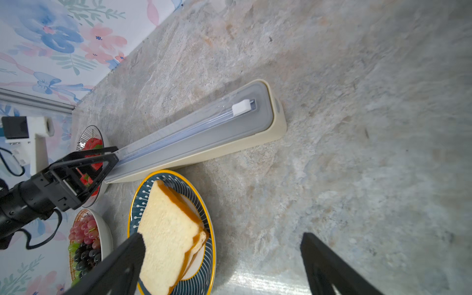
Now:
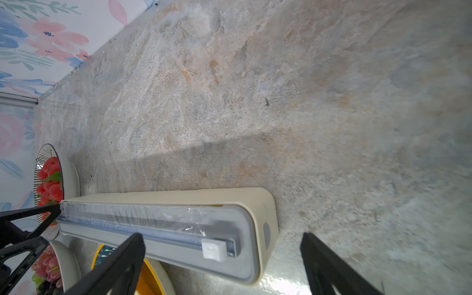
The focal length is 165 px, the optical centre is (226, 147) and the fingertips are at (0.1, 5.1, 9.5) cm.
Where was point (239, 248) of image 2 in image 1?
[258, 105]
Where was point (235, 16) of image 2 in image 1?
out of view
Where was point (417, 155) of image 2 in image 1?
[374, 36]
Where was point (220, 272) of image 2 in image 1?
[245, 131]
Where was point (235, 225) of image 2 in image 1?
[255, 93]
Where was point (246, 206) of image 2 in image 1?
[261, 81]
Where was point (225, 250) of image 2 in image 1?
[249, 103]
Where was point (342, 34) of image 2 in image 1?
out of view
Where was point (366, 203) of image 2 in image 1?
[347, 79]
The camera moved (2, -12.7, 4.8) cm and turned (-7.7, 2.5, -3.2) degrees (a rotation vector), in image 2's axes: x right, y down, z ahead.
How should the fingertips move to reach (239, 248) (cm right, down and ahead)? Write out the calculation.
In image 1: (258, 105)
Lens distortion: small
Without the rotation = (258, 105) rotated by (7.7, -2.5, 3.2) degrees = (255, 83)
Disparity in y = 83 - 248 = -165 px
Pixels from centre = 83 - 147 = -64 px
Depth = (focal length × move down - pixels from centre × move ahead) / disparity = (165 × (-12.7) - (-64) × 4.8) / (-165) = (-2095.5 - (-307.2)) / (-165) = -1788.3 / (-165) = 10.8 cm
Right of the camera ≈ 0.8 cm
Down from the camera ≈ 6.2 cm
Offset = (right, down, depth) - fingertips = (0.8, 6.2, 10.8) - (0.1, 5.1, 9.5) = (0.7, 1.1, 1.3) cm
Is that point where the fingertips would close? maybe
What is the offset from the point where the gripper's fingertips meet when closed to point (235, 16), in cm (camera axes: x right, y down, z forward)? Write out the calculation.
In image 1: out of view, so can't triangulate
Depth ≈ 18.7 cm
Right of the camera ≈ 1.1 cm
Down from the camera ≈ -13.9 cm
Offset = (right, down, depth) - fingertips = (1.1, -13.9, 18.7) - (0.1, 5.1, 9.5) = (1.0, -19.0, 9.2) cm
Is that point where the fingertips would close? no
